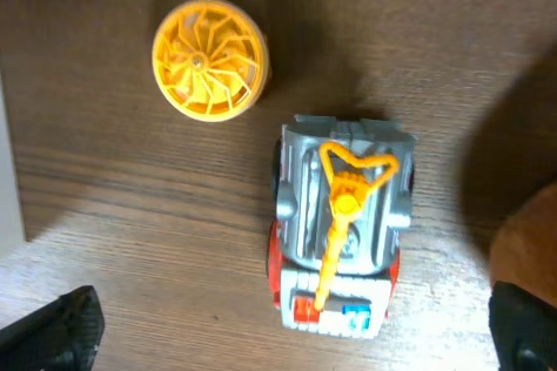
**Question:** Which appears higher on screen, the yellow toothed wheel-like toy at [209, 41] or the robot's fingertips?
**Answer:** the yellow toothed wheel-like toy at [209, 41]

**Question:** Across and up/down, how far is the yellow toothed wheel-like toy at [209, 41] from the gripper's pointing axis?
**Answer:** left 3.3 cm and up 5.2 cm

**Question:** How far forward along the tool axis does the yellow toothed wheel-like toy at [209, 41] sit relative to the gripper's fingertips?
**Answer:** 10.0 cm

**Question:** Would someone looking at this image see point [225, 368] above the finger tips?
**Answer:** no

